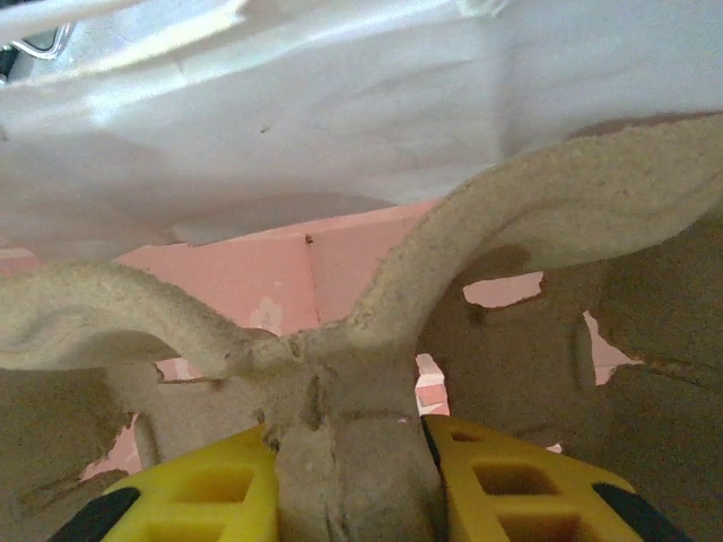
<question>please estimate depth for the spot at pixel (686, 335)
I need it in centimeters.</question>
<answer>11.3 centimeters</answer>
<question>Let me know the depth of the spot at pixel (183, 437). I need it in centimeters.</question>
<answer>11.6 centimeters</answer>
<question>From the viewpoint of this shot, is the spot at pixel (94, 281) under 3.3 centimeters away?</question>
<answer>No</answer>
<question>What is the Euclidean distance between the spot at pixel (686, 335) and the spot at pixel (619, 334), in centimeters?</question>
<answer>1.5 centimeters</answer>
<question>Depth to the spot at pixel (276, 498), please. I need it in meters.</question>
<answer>0.061 meters</answer>
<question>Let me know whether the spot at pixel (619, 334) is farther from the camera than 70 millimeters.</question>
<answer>Yes</answer>
